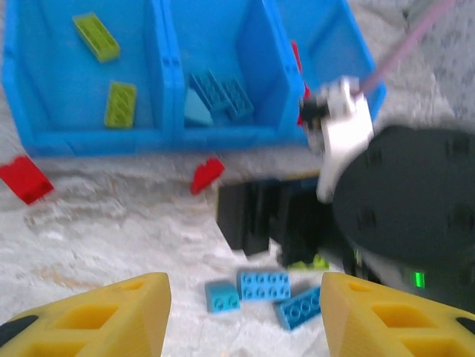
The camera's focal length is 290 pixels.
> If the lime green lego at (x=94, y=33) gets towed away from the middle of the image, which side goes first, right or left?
left
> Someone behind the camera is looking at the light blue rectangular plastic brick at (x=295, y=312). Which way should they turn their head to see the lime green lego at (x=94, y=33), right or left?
left
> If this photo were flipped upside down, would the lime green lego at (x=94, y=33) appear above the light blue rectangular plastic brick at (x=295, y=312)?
no
